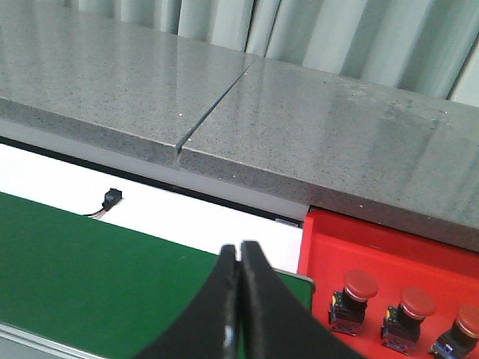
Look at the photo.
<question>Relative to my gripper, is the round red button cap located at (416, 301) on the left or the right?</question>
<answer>right</answer>
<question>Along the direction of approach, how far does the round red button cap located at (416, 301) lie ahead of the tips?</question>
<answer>23.6 cm</answer>
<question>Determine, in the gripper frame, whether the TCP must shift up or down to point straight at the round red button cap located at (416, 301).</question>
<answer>down</answer>
